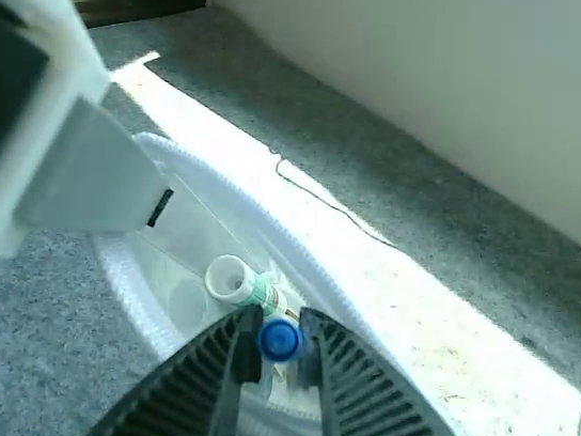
From the lens, the spot at 43,22 is about 8.1 centimeters away.
The pale wall at 467,67 and the blue-capped pen at 280,340 differ in depth, and the closer of them is the blue-capped pen.
The estimated depth of the spot at 479,131 from the camera is 46.1 centimeters.
Of the spot at 121,40 and the spot at 18,92, the one in front from the camera's view is the spot at 18,92.
The distance between the lens and the spot at 61,199 is 9.9 centimeters.
